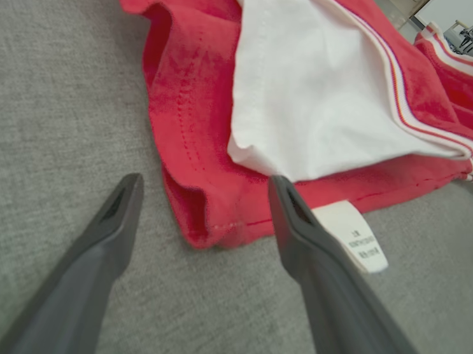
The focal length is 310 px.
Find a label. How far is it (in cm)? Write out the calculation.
Pixel: (351, 236)
Opposite edges: (329, 205), (383, 269)
Span in the image = sqrt((383 - 329)**2 + (269 - 205)**2) = 84 px
True span ~ 3.3 cm
Depth = focal length * true span / span in the image = 310 * 3.3 / 84 = 12.2 cm
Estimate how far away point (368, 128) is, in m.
0.141
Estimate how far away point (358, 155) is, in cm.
13.5
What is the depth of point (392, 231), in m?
0.174
